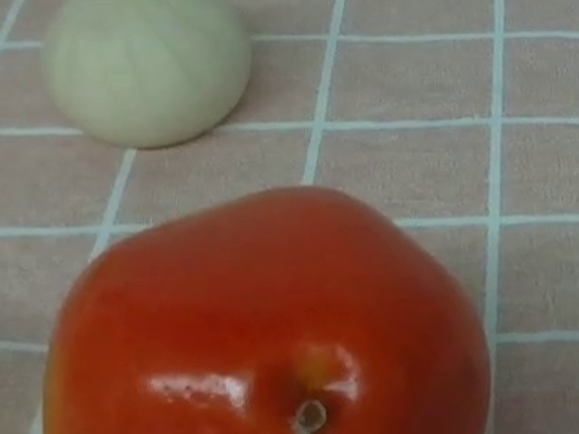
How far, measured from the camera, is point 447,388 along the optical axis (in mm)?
225

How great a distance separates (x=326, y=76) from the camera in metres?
0.389

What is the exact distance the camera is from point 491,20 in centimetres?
40.1

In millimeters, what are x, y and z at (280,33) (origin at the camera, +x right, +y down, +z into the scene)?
(-2, -54, 409)

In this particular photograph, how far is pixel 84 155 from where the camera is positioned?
14.82 inches

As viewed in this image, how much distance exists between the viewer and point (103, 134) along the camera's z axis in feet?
1.203

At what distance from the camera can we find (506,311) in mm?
311

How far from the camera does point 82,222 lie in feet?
1.168

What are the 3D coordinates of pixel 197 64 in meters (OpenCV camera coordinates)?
(-0.023, -0.039, 0.358)

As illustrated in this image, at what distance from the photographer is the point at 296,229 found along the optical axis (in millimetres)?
236

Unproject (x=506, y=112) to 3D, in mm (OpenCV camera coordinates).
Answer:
(59, -29, 367)

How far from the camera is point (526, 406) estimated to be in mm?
289
